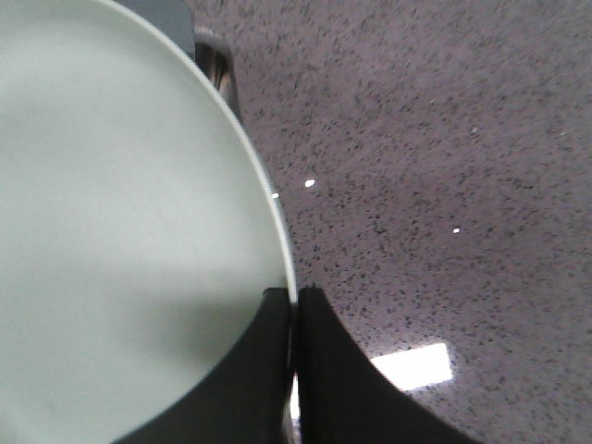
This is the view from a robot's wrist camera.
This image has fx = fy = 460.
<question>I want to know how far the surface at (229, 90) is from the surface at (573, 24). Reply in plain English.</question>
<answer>I'd say 22.7 cm.</answer>
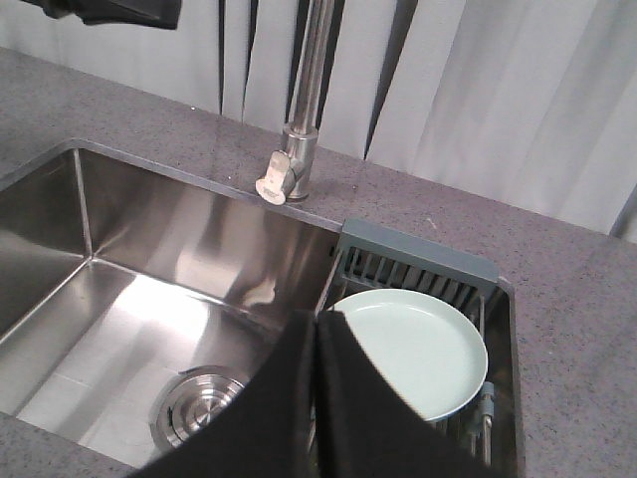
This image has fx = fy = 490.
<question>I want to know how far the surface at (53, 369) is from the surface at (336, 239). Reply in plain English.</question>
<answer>I'd say 38.8 cm.</answer>
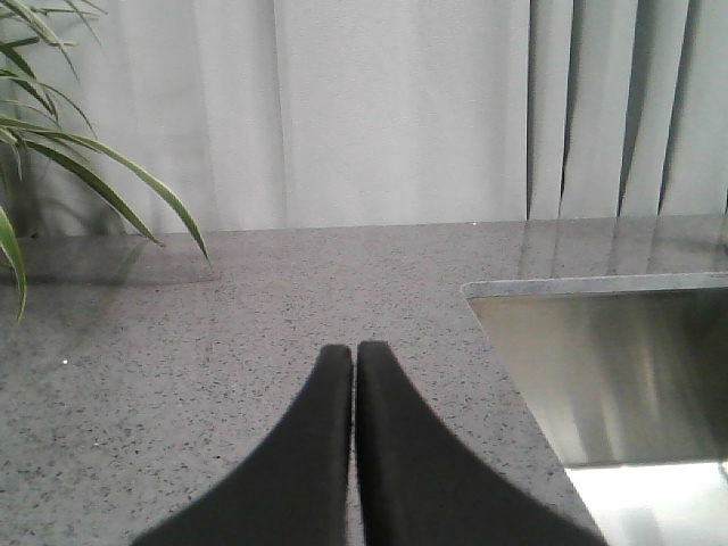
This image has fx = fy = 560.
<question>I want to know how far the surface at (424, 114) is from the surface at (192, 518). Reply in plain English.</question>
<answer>I'd say 59.5 cm.</answer>
